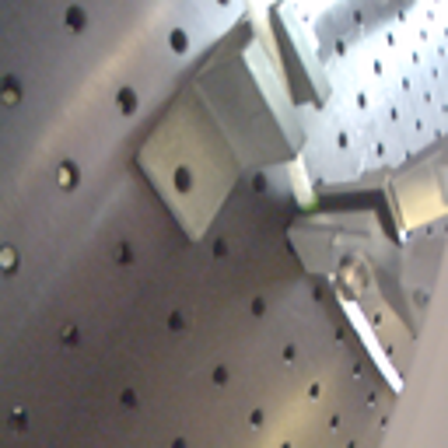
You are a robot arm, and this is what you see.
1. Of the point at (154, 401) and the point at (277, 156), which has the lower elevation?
point at (154, 401)
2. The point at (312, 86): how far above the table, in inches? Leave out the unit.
1.1
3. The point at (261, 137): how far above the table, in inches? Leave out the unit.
0.8
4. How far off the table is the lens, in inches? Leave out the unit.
4.2
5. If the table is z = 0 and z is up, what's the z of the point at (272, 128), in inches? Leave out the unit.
1.0
